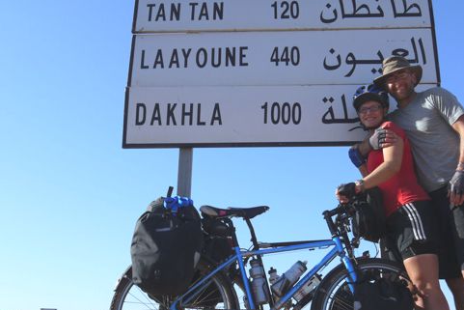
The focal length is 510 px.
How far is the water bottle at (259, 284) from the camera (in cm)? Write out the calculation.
Edges: (253, 258), (263, 304)
True size: about 35.7 cm
Apparent size = sqrt((263 - 253)^2 + (304 - 258)^2) = 47 px
Distance = focal length * true size / apparent size = 510 * 35.7 / 47 = 387.4 cm
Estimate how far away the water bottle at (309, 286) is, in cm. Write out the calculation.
Edges: (294, 301), (321, 275)
True size: about 27.8 cm
Apparent size = sqrt((321 - 294)^2 + (301 - 275)^2) = 37 px
Distance = focal length * true size / apparent size = 510 * 27.8 / 37 = 383.2 cm
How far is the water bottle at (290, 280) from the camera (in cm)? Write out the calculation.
Edges: (271, 291), (306, 263)
True size: about 33.6 cm
Apparent size = sqrt((306 - 271)^2 + (291 - 263)^2) = 45 px
Distance = focal length * true size / apparent size = 510 * 33.6 / 45 = 380.8 cm
